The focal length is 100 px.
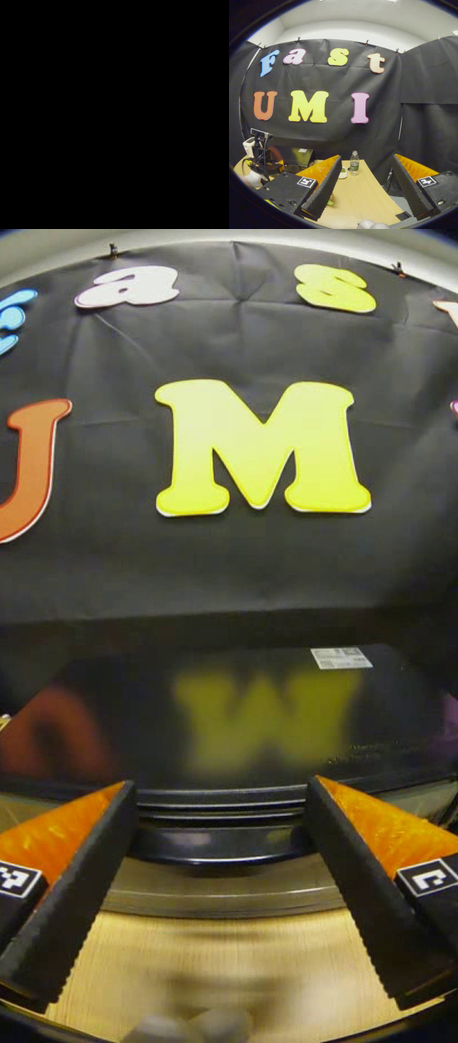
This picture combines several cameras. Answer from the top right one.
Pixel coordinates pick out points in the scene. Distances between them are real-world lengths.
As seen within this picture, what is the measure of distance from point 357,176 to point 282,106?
2.904 feet

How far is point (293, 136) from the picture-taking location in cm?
83.9

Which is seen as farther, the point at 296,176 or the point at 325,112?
the point at 325,112

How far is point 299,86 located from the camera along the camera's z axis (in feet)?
2.74

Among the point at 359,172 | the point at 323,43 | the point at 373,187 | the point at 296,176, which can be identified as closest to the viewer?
the point at 296,176

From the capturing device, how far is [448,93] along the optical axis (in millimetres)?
366

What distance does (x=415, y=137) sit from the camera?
2.157 ft

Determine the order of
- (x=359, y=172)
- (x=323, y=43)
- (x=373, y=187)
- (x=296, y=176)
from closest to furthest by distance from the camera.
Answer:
1. (x=296, y=176)
2. (x=373, y=187)
3. (x=359, y=172)
4. (x=323, y=43)

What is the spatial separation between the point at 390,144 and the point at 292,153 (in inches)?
34.62

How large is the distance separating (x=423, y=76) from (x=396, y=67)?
0.35 meters

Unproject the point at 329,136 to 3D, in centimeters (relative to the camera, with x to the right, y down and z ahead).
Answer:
(-13.0, 21.1, 86.5)

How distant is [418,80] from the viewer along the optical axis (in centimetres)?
63.1

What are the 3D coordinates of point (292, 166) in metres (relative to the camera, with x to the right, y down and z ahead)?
(-0.288, 0.301, 0.424)

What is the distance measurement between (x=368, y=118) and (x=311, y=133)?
1.706 ft

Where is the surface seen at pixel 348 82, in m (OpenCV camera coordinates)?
(0.035, -0.321, 0.860)

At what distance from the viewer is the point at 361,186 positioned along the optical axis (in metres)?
0.46

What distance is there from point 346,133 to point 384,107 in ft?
1.42

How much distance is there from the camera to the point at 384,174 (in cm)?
95.4

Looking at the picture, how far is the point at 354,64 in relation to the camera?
858mm

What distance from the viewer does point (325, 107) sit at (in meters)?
0.87

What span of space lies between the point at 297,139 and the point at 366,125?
25.40 inches

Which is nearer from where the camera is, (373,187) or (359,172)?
(373,187)

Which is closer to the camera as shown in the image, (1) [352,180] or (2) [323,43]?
(1) [352,180]
